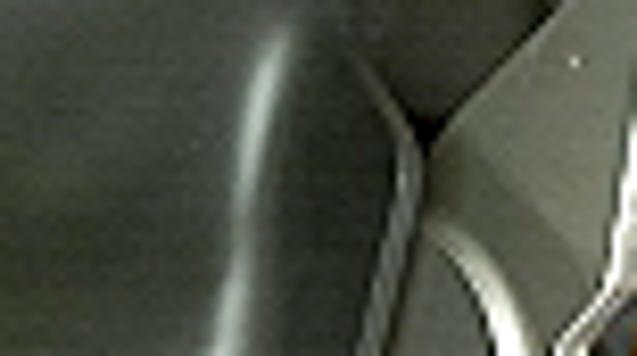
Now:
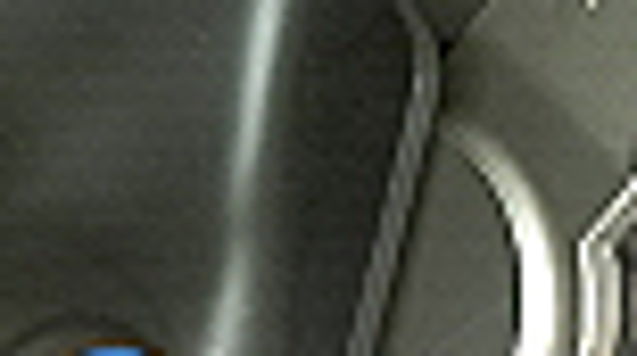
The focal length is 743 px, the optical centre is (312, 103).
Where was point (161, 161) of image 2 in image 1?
[154, 262]
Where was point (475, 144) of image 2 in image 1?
[456, 244]
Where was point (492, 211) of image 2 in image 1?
[467, 302]
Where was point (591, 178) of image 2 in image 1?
[563, 284]
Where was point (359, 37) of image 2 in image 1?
[345, 138]
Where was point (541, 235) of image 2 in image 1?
[519, 337]
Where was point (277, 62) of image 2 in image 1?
[265, 161]
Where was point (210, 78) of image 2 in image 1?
[202, 180]
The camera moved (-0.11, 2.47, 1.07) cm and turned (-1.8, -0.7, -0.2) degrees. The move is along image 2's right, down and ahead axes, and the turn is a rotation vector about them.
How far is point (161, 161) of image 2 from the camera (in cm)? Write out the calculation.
Same point in image 1: (154, 262)
Lens distortion: small
Corrected for the turn = (154, 262) rotated by (1.8, 0.7, 0.2) degrees = (164, 237)
Disparity in y = 237 - 161 = 76 px
Pixels from centre = 237 - 103 = 134 px
Depth = (focal length * move down - pixels from centre * move ahead) / disparity = (743 * 2.47 - 134 * 1.07) / 76 = (1835.21 - 143.38) / 76 = 1691.83 / 76 = 22.3 cm
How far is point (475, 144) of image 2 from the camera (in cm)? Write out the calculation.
Same point in image 1: (456, 244)
Lens distortion: small
Corrected for the turn = (456, 244) rotated by (1.8, 0.7, 0.2) degrees = (464, 221)
Disparity in y = 221 - 144 = 77 px
Pixels from centre = 221 - 103 = 118 px
Depth = (focal length * move down - pixels from centre * move ahead) / disparity = (743 * 2.47 - 118 * 1.07) / 77 = (1835.21 - 126.26) / 77 = 1708.95 / 77 = 22.2 cm
